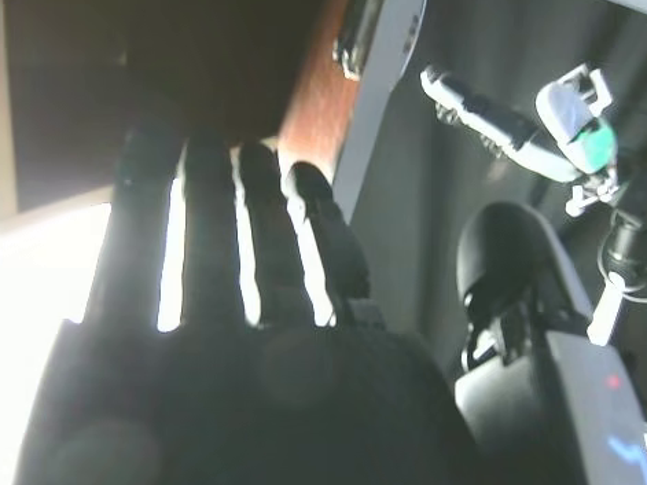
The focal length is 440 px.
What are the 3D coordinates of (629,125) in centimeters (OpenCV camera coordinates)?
(60.4, -23.3, 81.6)

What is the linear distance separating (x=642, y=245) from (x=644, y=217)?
0.046 metres

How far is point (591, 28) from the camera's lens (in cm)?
78.1

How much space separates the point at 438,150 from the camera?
0.955 m

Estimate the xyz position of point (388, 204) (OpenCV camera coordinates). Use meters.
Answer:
(0.156, -0.092, 1.053)

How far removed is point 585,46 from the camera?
79.5cm

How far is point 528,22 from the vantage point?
2.702 ft

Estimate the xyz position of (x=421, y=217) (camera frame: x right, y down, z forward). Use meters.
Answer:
(0.232, -0.058, 1.033)

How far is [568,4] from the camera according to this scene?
783 mm

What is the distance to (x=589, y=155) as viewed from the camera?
424 mm

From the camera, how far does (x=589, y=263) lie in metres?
0.916

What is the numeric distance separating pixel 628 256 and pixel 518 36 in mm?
539

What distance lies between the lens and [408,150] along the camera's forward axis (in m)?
0.983

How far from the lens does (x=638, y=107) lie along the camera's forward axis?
79.8 cm
